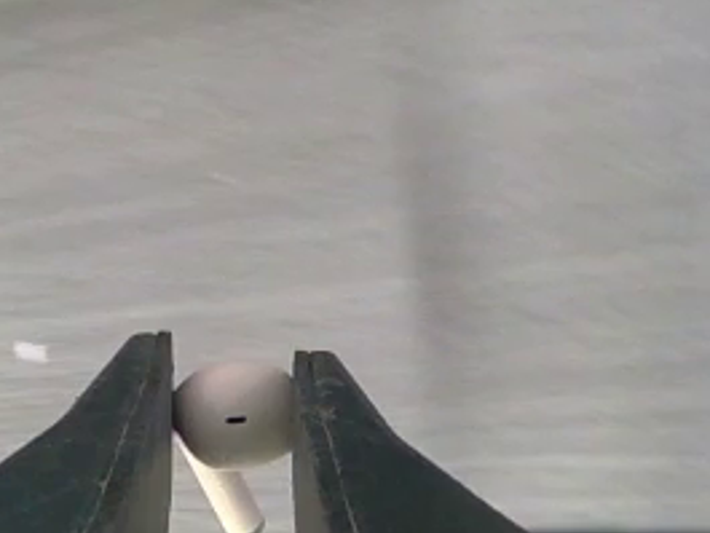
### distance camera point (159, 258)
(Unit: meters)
Approx. 0.291 m.

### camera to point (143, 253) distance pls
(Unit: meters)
Approx. 0.292 m.

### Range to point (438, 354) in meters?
Approx. 0.270 m.

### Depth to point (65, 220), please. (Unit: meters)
Approx. 0.299 m.

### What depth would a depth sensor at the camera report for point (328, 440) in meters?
Approx. 0.108 m.

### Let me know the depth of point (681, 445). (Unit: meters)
Approx. 0.255 m.

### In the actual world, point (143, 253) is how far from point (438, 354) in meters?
Approx. 0.087 m.

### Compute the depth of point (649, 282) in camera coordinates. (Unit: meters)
Approx. 0.254 m.

